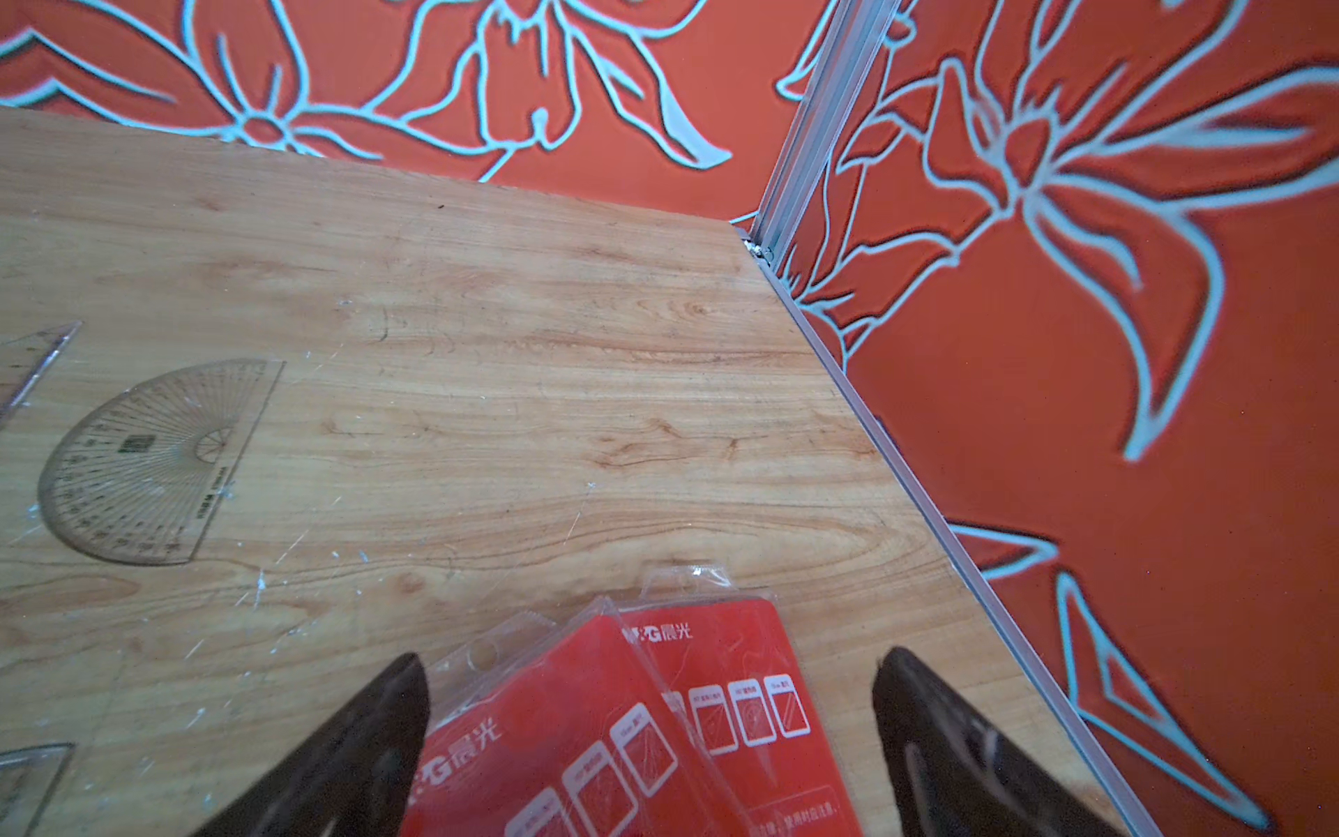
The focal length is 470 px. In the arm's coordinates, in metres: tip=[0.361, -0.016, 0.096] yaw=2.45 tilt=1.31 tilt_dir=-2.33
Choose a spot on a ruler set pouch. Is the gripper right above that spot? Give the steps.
Ruler set pouch: at (708, 629)
Spot straight below the gripper: (604, 761)
Error right in the image ≈ 0.039 m
Error up in the image ≈ 0.045 m
Image right, in the arm's axes = (cos(yaw), sin(yaw)) = (cos(2.45), sin(2.45)) = (-0.770, 0.638)
Image up, in the arm's axes = (-sin(yaw), cos(yaw)) = (-0.638, -0.770)
Move = error right × image right + error up × image up = 0.039 × (-0.770, 0.638) + 0.045 × (-0.638, -0.770) = (-0.059, -0.010) m
New position = tip + move = (0.361, -0.016) + (-0.059, -0.010) = (0.302, -0.026) m
Distance to move = √((-0.059)² + (-0.010)²) = 0.060 m
Lined up (within 0.02 m)? 0.060 ≥ 0.02, so no
